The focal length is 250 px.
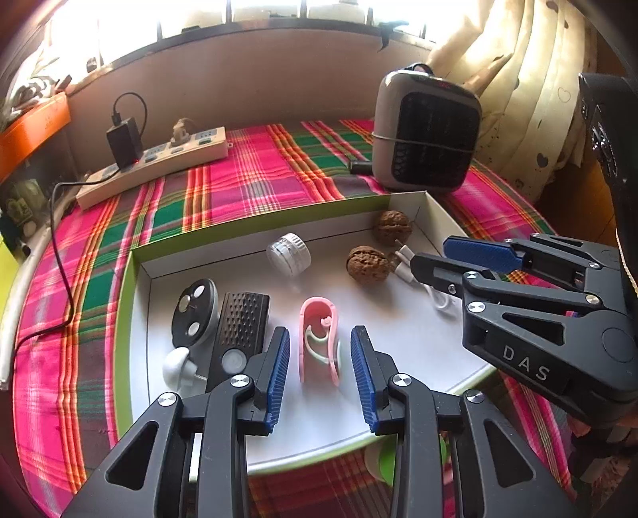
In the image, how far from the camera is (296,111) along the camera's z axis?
1.356 ft

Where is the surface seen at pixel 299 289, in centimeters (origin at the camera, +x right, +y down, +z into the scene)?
(-1.3, 1.2, 16.3)

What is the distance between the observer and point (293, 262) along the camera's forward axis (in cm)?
15.2

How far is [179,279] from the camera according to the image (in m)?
0.16

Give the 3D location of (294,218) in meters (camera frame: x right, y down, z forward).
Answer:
(-0.017, -0.037, 0.168)

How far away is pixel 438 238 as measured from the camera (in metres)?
0.19

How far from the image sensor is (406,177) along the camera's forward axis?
225mm

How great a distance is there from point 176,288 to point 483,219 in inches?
12.32

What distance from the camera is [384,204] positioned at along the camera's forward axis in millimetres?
185

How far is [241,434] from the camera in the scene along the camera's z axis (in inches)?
2.44

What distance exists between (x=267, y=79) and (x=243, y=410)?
19.58 inches

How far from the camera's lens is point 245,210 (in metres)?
0.21

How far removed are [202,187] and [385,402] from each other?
0.887ft

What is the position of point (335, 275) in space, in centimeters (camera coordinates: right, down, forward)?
(1.2, 0.3, 17.2)

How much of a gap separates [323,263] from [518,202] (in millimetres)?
337

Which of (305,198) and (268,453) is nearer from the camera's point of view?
(268,453)

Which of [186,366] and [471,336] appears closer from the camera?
[471,336]

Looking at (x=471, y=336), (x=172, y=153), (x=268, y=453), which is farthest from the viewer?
(x=172, y=153)

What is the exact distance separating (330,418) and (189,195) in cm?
24.5

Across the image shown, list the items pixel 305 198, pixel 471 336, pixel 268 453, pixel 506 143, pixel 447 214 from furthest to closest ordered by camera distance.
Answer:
pixel 506 143, pixel 305 198, pixel 447 214, pixel 268 453, pixel 471 336

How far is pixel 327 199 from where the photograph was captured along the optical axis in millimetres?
231
